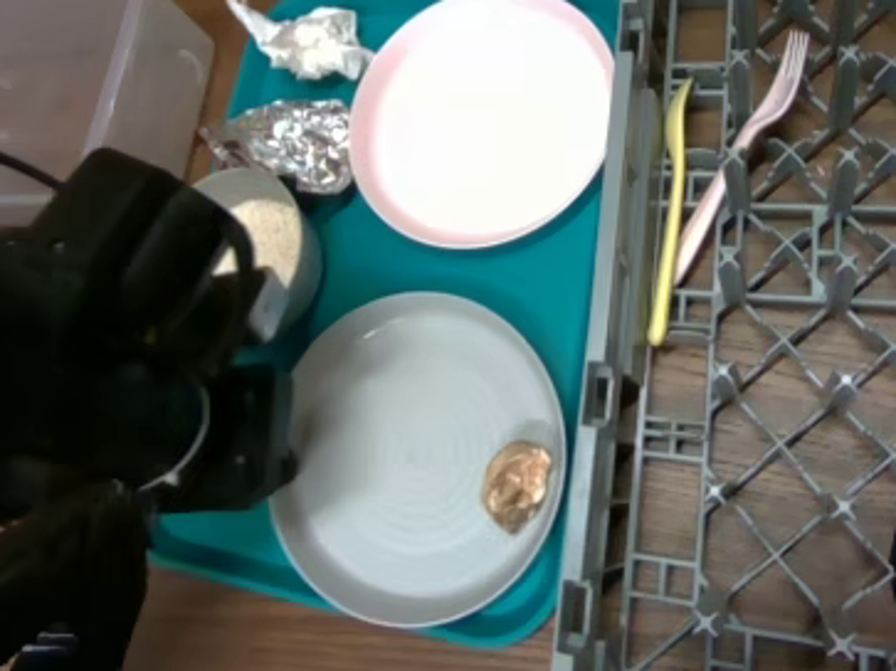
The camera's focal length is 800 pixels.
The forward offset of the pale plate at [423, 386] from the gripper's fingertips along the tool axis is 336 millimetres.
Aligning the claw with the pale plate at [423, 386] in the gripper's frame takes 61 millimetres to the left and 218 millimetres down.
